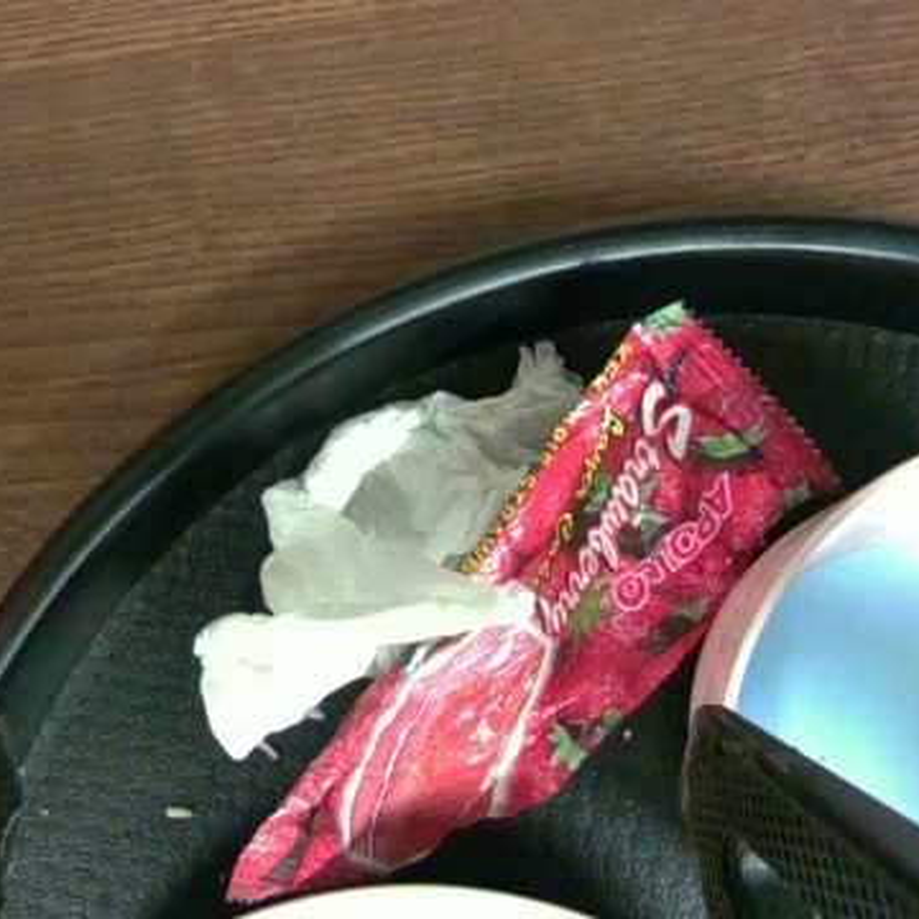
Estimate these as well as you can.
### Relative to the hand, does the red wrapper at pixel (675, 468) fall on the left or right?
Pretty sure it's right.

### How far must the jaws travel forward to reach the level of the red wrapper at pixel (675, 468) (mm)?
Something like 72mm.

